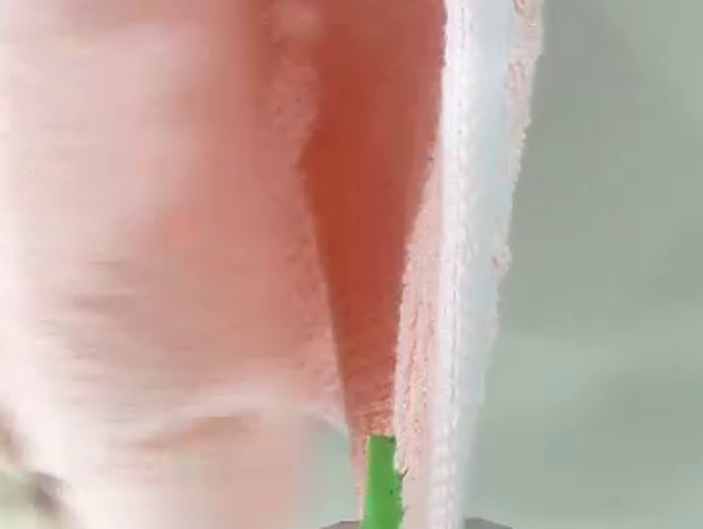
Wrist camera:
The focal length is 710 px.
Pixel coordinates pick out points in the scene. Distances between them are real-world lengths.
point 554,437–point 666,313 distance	130 millimetres
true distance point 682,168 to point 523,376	194 millimetres
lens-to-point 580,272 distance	489 millimetres
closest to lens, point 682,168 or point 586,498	Point 682,168
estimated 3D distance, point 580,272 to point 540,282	30 millimetres
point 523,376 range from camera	520 millimetres
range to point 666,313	471 millimetres
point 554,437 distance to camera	522 millimetres
